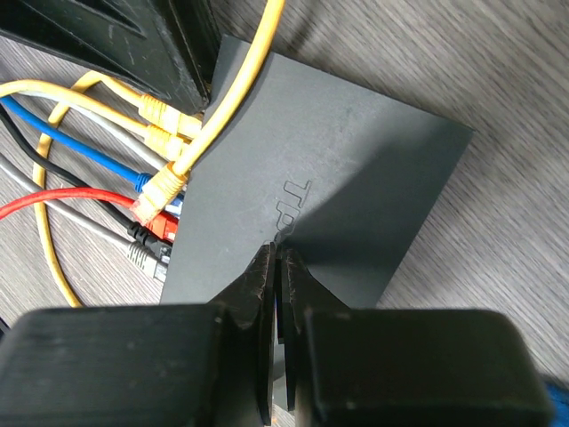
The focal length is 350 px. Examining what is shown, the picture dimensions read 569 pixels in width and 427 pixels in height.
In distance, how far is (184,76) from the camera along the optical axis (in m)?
0.13

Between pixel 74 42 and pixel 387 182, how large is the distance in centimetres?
12.6

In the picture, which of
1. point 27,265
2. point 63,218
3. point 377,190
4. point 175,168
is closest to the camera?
point 377,190

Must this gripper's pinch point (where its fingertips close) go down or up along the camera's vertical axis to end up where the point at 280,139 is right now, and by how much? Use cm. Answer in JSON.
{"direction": "up", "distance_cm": 4.8}

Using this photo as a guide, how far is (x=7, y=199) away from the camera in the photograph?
262 millimetres

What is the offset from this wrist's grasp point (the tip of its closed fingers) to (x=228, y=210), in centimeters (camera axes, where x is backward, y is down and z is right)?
(-0.9, -1.9, -2.3)

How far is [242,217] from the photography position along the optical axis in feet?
0.51

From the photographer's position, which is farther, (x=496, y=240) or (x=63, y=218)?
(x=63, y=218)

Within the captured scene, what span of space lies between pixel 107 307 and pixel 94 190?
0.19 m

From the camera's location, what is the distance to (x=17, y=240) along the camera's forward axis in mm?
271

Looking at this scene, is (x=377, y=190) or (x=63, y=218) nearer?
(x=377, y=190)

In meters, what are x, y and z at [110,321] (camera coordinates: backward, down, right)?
(-0.033, 0.010, -0.017)

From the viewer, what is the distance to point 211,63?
0.14 meters

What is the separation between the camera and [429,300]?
163mm

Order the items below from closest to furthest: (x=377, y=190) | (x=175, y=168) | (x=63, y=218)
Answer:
1. (x=377, y=190)
2. (x=175, y=168)
3. (x=63, y=218)

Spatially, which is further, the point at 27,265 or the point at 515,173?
the point at 27,265

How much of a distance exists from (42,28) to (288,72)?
3.43 inches

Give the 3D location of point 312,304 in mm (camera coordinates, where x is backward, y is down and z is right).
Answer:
(-84, 22, 6)

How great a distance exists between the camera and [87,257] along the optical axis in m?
0.24

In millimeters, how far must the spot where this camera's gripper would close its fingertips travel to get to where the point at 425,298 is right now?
74

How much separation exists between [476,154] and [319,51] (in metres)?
0.08

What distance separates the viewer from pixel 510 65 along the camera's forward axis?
0.13 m

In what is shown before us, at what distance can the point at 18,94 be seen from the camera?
0.22m

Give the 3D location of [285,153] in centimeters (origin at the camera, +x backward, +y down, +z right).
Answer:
(-14.1, -2.4, 0.0)

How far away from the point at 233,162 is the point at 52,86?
0.12 meters

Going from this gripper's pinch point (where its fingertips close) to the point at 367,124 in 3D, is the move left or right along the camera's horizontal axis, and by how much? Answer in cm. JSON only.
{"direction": "right", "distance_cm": 3.3}

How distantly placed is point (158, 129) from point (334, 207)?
9.5cm
